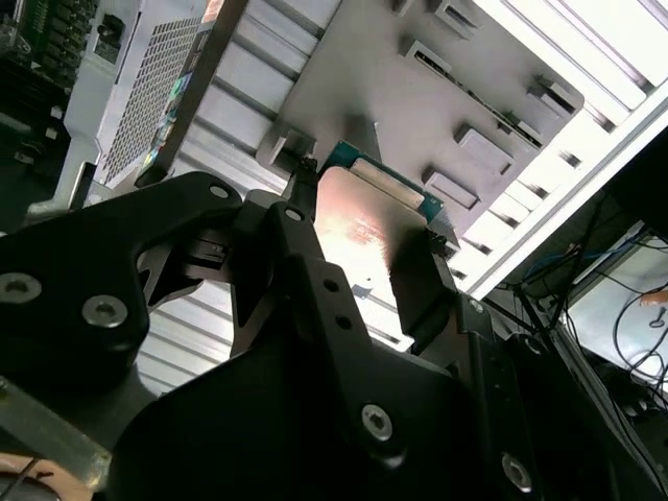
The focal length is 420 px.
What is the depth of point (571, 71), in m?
0.346
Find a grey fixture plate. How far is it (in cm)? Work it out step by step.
Position in the image: (358, 73)
Edges: (321, 41), (529, 160)
Apparent span = √((529 - 321)² + (160 - 41)²) = 240 px
Actual span ≈ 21.5 cm
Distance = focal length · actual span / apparent span = 420 · 21.5 / 240 = 37.6 cm
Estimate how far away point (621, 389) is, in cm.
169.2
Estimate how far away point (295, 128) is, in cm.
37.2
